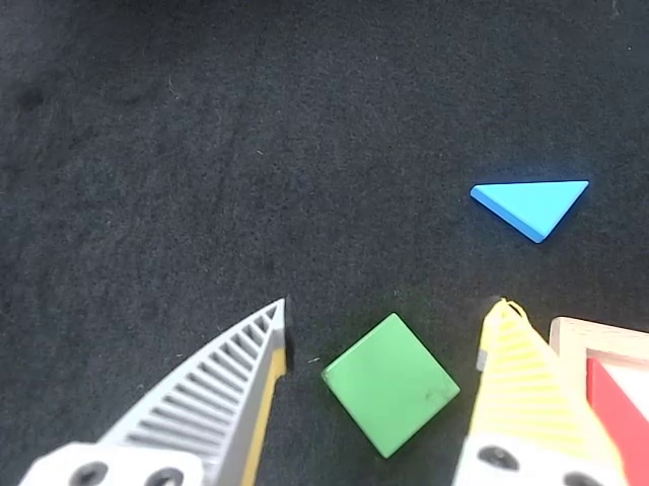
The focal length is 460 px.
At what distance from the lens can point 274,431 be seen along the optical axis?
0.535 feet

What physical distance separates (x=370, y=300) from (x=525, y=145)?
0.327ft

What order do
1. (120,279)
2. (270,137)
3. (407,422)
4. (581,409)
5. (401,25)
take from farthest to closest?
(401,25), (270,137), (120,279), (407,422), (581,409)

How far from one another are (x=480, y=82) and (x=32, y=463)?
0.786 feet

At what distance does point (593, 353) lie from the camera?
6.57 inches

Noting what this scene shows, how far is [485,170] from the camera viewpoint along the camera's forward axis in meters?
0.200

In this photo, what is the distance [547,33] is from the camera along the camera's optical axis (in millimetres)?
228

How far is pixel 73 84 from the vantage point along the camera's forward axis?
22.1 centimetres

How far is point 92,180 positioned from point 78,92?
49 mm

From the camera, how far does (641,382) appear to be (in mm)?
166

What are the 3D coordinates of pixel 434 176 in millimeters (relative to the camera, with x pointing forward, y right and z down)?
(200, 52, -26)

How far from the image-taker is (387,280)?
18.3 cm

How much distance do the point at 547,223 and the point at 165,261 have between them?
15.3 cm

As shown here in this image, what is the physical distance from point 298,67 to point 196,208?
0.283 feet

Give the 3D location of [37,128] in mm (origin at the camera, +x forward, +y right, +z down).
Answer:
(212, -127, -50)

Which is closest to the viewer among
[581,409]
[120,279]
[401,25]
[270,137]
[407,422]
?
[581,409]

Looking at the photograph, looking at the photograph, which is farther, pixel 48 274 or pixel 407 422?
pixel 48 274

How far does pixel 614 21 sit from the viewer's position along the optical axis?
23.0 centimetres

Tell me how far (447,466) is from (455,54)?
7.13 inches

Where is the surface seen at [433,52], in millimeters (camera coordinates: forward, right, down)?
(225, 58, -90)

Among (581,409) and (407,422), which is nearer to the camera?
(581,409)

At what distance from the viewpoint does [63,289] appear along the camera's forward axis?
0.184 meters
